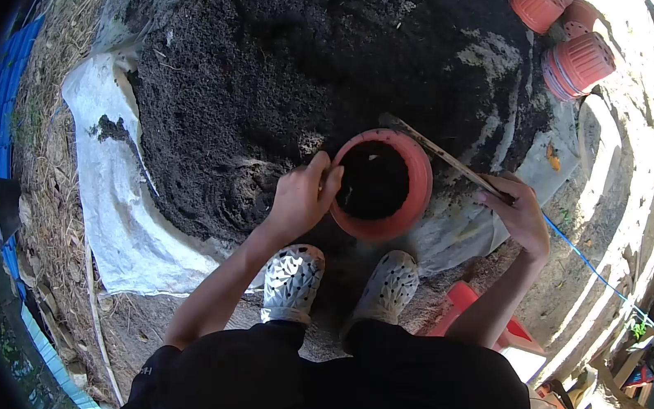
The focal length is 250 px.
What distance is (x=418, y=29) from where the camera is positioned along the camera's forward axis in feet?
1.29

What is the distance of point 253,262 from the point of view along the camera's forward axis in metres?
0.34

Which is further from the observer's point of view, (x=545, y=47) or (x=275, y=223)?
(x=545, y=47)

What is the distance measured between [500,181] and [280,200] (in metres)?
0.33

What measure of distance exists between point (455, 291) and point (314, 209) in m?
0.44

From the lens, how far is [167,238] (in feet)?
1.70

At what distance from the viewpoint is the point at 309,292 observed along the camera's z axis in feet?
1.63

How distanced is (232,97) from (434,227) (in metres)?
0.49

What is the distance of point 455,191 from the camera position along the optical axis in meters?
0.54

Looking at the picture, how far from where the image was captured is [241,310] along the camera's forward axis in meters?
0.57

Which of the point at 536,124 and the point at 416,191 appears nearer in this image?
the point at 416,191

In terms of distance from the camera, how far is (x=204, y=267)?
530 mm

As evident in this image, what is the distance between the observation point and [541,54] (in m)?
0.43

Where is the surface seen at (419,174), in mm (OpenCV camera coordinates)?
(155, -50, 408)

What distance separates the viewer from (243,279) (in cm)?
34.2

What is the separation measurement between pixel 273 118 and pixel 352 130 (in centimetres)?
14.1

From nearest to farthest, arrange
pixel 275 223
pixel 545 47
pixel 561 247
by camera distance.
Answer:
pixel 275 223 < pixel 545 47 < pixel 561 247

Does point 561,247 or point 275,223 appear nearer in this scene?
point 275,223

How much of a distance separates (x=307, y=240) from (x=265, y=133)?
0.25 meters

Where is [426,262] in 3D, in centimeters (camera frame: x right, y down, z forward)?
(23.6, 14.0, 56.4)

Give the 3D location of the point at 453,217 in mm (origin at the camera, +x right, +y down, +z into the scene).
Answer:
(296, 32, 547)

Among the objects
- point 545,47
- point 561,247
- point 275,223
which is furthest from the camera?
point 561,247

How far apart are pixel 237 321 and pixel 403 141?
567 millimetres
